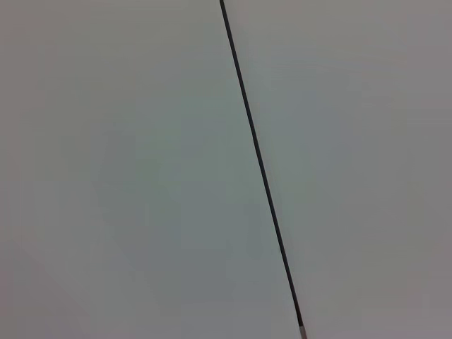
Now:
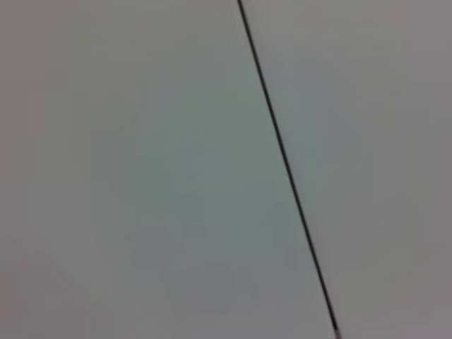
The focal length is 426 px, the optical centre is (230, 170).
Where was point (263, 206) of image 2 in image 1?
[233, 203]
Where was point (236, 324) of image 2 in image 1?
[203, 317]
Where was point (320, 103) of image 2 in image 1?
[292, 105]
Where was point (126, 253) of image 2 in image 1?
[96, 245]
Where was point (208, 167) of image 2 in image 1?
[180, 163]
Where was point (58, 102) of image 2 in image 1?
[33, 94]
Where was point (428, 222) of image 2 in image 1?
[390, 224]
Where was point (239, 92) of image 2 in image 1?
[213, 92]
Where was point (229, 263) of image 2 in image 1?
[198, 257]
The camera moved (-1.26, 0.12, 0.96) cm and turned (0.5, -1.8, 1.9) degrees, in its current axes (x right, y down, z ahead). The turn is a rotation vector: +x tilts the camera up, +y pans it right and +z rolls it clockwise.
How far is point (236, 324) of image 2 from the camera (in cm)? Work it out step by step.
Same point in image 1: (203, 317)
Lens distortion: small
Corrected for the turn = (203, 317) rotated by (-0.5, 1.8, -1.9) degrees = (221, 322)
Disparity in x = 221 - 236 = -15 px
Pixels from centre = 221 - 230 = -9 px
Depth = (focal length * move right - pixels from centre * move ahead) / disparity = (426 * (-1.26) - (-9) * 0.96) / (-15) = (-536.76 - (-8.64)) / (-15) = -528.12 / (-15) = 35.2 cm
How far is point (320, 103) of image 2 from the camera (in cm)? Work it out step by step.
Same point in image 1: (292, 105)
Lens distortion: small
Corrected for the turn = (292, 105) rotated by (-0.5, 1.8, -1.9) degrees = (303, 106)
Disparity in x = 303 - 320 = -17 px
Pixels from centre = 303 - 230 = 73 px
Depth = (focal length * move right - pixels from centre * move ahead) / disparity = (426 * (-1.26) - 73 * 0.96) / (-17) = (-536.76 - 70.08) / (-17) = -606.84 / (-17) = 35.7 cm
